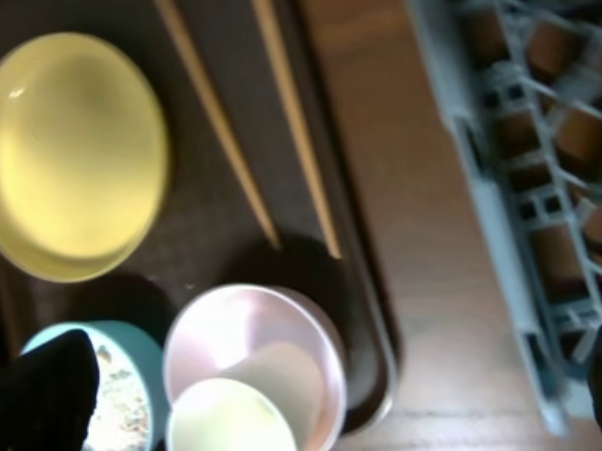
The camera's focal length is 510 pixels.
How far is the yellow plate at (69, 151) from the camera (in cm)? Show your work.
True size ~ 18.5 cm
Edge pixels: (68, 33), (68, 280)
Size in the image = 280 - 33 = 247 px
Depth = focal length * true size / size in the image = 510 * 18.5 / 247 = 38.2 cm
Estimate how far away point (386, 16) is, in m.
0.321
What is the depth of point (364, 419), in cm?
33.0
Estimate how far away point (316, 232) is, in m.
0.337
